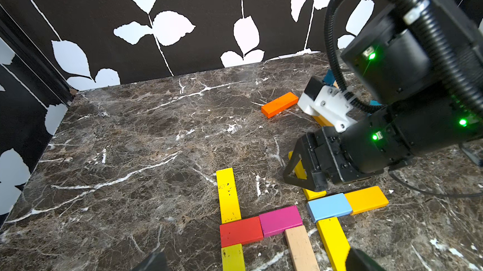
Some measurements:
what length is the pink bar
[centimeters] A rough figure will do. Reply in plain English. The object referred to as the pink bar is roughly 6 centimetres long.
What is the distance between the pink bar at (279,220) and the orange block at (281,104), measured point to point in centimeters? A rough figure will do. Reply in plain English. The direct distance between the pink bar at (279,220) and the orange block at (281,104) works out to 26 centimetres.
